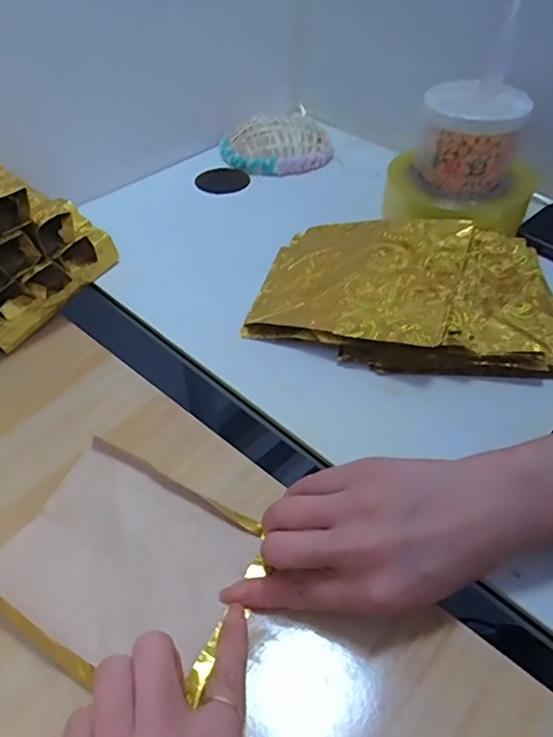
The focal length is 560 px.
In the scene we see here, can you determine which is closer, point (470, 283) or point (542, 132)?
point (470, 283)

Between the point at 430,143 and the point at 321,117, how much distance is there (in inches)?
10.10

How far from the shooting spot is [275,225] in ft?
1.996

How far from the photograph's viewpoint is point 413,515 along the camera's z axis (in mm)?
259

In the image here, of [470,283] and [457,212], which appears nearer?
[470,283]

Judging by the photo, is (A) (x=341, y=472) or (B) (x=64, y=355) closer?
(A) (x=341, y=472)

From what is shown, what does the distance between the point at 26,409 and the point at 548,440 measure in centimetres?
33.7

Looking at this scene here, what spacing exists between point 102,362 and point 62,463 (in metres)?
0.097

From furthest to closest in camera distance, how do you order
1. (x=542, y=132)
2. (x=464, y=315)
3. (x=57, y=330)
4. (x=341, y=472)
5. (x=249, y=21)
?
1. (x=249, y=21)
2. (x=542, y=132)
3. (x=57, y=330)
4. (x=464, y=315)
5. (x=341, y=472)

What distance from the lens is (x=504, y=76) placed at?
0.467 meters

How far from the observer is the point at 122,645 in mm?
278

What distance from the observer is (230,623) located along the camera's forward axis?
281 mm

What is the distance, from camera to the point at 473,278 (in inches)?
17.26

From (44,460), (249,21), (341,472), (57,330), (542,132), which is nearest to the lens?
(341,472)

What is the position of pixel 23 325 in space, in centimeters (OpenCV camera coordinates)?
(-20.2, -3.4, 43.5)

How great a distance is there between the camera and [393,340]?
0.381 meters

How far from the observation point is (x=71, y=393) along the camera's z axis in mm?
400

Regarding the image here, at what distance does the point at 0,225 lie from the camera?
1.256 feet

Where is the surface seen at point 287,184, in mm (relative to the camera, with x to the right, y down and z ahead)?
(11, -199, 604)

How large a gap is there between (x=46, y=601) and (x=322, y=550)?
0.153 m

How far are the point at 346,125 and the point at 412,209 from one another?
24.2 centimetres

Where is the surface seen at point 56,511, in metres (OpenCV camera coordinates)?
(-0.130, 0.085, 0.322)

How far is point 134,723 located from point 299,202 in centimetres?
51.2
